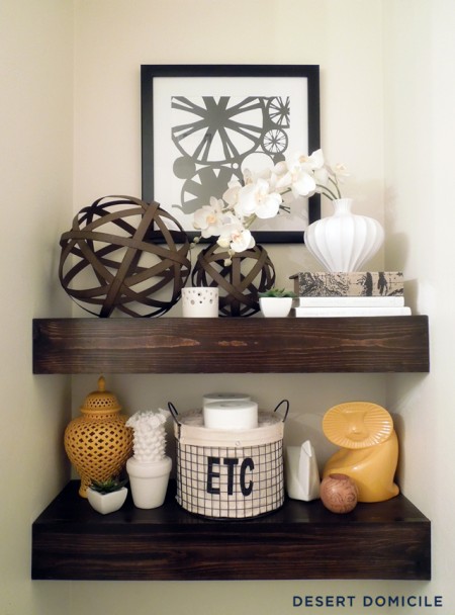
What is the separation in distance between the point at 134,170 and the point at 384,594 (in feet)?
4.05

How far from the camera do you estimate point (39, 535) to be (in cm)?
86

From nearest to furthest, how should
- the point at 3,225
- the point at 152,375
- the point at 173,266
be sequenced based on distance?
the point at 3,225
the point at 173,266
the point at 152,375

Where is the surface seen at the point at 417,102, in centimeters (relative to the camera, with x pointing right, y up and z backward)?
(40, 43, -91)

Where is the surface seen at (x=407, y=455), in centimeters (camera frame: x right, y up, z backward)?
(40, -33, -96)

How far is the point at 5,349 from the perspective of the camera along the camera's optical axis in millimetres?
764

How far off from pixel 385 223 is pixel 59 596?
3.96ft

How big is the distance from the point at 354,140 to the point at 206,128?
38 cm

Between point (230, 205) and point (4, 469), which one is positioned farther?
point (230, 205)

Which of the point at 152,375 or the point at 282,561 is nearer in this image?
the point at 282,561

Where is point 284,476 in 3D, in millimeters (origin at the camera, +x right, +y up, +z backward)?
(135, -399, -1013)

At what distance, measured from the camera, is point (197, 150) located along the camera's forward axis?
1106mm

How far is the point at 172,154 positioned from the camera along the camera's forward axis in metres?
1.11

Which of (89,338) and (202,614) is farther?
(202,614)

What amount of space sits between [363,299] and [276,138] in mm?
503

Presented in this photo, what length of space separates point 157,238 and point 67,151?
1.02ft

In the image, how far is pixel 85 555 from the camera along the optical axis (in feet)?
2.80

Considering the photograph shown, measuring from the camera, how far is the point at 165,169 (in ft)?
3.63

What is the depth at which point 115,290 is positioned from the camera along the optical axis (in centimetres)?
87

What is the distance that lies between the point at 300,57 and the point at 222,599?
55.0 inches

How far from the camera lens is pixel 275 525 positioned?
86 centimetres

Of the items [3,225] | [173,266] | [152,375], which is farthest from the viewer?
[152,375]

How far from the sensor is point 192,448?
907mm
